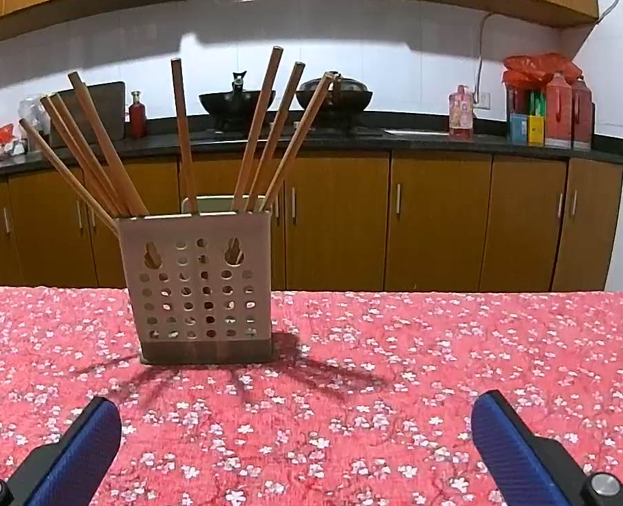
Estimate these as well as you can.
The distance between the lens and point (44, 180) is 4.7 feet.
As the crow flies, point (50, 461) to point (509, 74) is 7.7 feet.
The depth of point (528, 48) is 6.4 feet.
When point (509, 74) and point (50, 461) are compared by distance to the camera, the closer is point (50, 461).
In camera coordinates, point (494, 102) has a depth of 6.6 feet.
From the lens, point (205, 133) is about 5.8 feet away.
